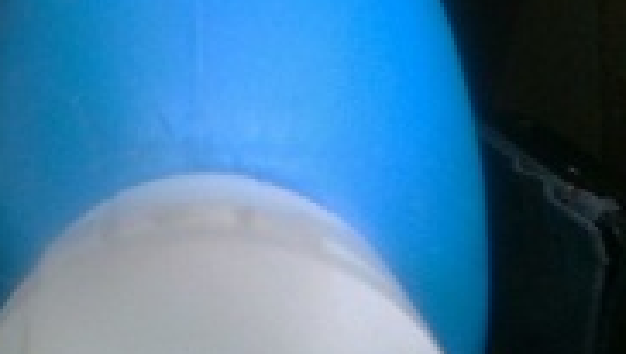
Say the depth of the bottle at (218,115).
Answer:
2.8 inches
what is distance of the surface at (235,73) to the camera
Answer:
2.8 inches
Let me know the depth of the surface at (545,70).
Answer:
4.4 inches
distance camera the surface at (266,53)
Answer:
2.9 inches
What's the distance from my viewpoint to the surface at (283,77)?
Answer:
2.9 inches
Estimate how far the surface at (283,77) lies from the bottle at (218,115) in the physical scene.
Answer:
0.3 inches
